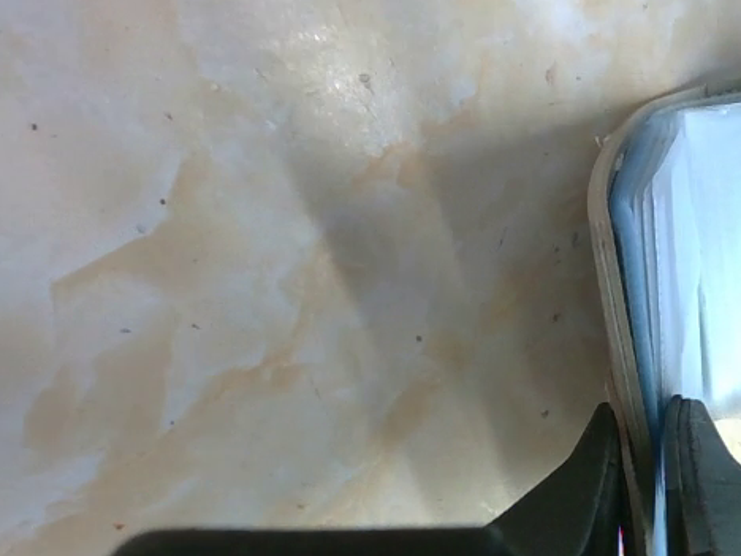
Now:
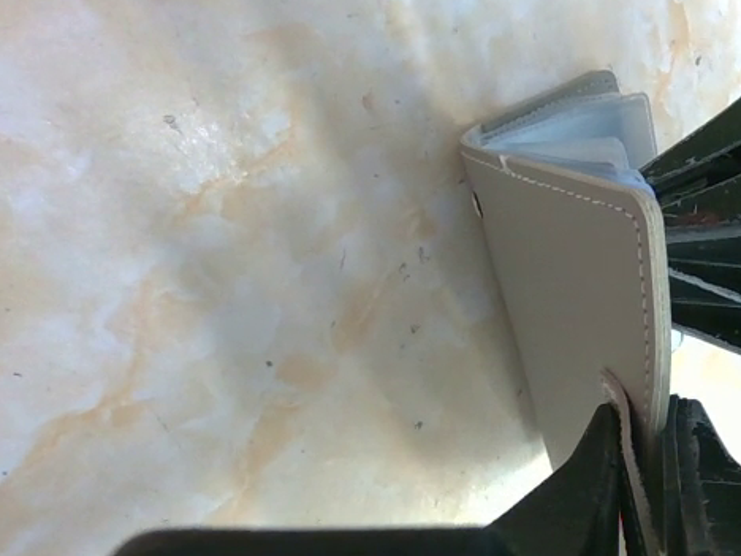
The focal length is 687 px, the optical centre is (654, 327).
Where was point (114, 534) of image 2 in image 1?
[258, 493]
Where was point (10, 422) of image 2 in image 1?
[183, 372]
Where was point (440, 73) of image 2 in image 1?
[623, 52]
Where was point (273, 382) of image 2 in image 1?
[419, 357]
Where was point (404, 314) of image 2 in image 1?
[550, 300]
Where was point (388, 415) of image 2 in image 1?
[519, 401]
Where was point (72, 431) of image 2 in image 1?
[234, 388]
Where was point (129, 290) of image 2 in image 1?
[303, 251]
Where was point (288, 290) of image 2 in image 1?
[448, 265]
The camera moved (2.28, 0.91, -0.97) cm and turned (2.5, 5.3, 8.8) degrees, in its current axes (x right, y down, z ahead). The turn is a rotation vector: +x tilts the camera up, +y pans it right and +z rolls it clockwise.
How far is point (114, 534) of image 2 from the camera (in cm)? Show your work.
Match in image 1: (258, 493)
Lens distortion: too large to triangulate
Estimated depth ≈ 13.0 cm
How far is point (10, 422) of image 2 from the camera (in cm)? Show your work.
Match in image 1: (183, 372)
Lens distortion: too large to triangulate
Estimated depth ≈ 11.6 cm
